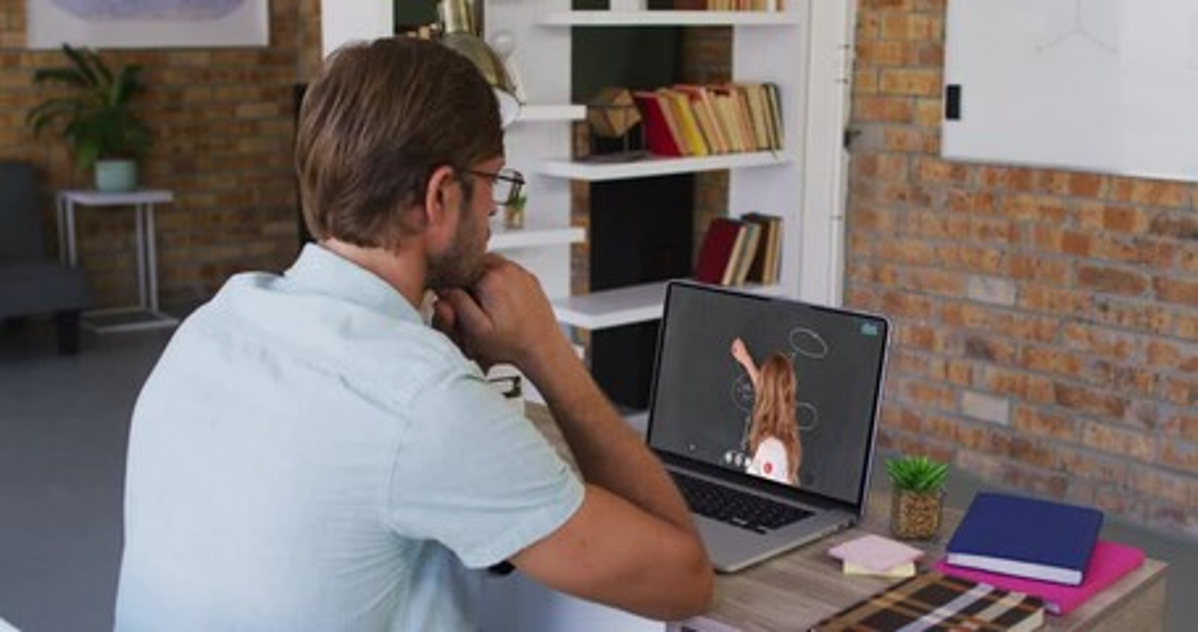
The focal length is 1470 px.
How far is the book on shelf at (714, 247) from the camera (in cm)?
449.6
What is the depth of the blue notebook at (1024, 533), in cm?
186.4
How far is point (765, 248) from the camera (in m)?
4.504
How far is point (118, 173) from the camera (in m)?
6.898
